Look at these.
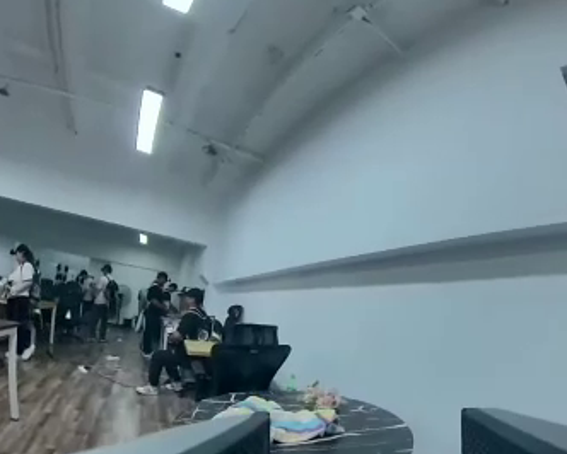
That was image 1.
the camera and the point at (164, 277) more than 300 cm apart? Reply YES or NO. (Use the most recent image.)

YES

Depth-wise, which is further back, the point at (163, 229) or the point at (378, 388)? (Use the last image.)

the point at (163, 229)

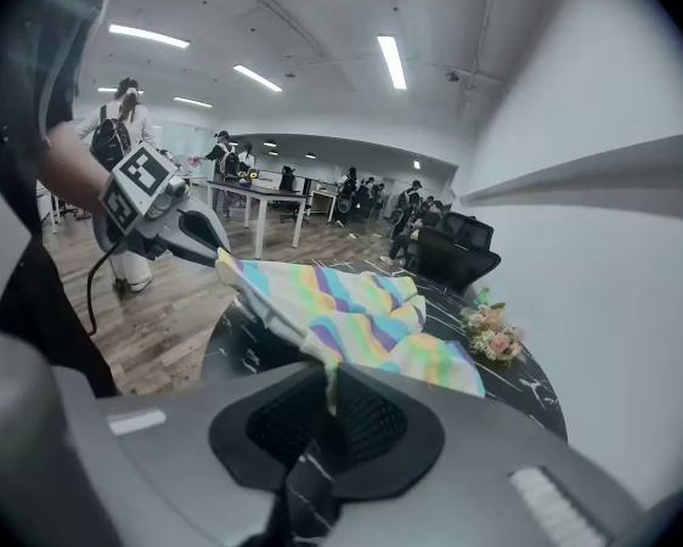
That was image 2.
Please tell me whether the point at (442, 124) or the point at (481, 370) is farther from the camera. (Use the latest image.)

the point at (442, 124)

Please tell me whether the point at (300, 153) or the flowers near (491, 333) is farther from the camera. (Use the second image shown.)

the point at (300, 153)

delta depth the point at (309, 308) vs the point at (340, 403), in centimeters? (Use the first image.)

~107 cm

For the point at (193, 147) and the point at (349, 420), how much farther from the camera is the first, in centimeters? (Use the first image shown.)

~309 cm

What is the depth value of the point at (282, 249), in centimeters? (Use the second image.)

~242 cm

